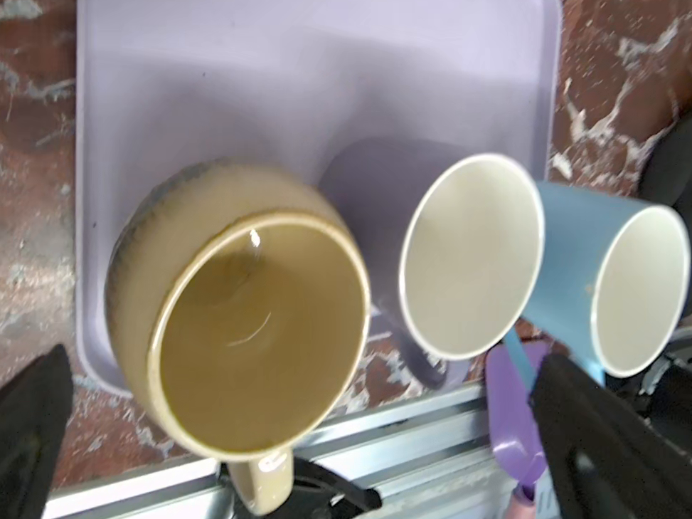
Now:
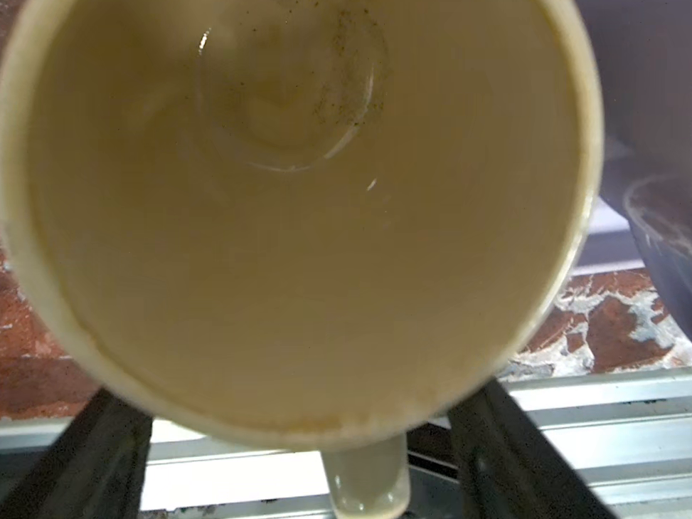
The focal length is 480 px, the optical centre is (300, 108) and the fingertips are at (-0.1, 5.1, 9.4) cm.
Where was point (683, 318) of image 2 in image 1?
[410, 363]
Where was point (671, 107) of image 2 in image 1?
[389, 267]
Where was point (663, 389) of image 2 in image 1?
[405, 412]
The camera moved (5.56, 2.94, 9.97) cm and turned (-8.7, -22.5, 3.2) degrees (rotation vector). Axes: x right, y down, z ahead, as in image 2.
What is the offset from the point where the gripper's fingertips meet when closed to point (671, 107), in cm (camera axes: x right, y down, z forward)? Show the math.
Match in image 1: (389, 267)
Lens distortion: small, but non-square pixels can throw off triangulation
Depth by eye ≈ 7.8 cm
Right of the camera = (x - centre x) * depth / focal length = (671 - 300) * 7.8 / 480 = 6.0 cm
Down from the camera = (y - centre y) * depth / focal length = (107 - 108) * 7.8 / 480 = 0.0 cm
From the fingertips = (right, down, depth) - fingertips = (6.0, 0.0, 7.8) - (-0.1, 5.1, 9.4) = (6.1, -5.1, -1.6) cm
Between the fingers? no
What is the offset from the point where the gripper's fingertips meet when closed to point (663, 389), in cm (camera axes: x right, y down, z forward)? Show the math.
Match in image 1: (405, 412)
Lens distortion: small, but non-square pixels can throw off triangulation
Depth by eye ≈ 19.7 cm
Right of the camera ≈ 14.9 cm
Down from the camera ≈ 10.8 cm
From the fingertips = (right, down, depth) - fingertips = (14.9, 10.8, 19.7) - (-0.1, 5.1, 9.4) = (15.0, 5.7, 10.3) cm
Between the fingers? no
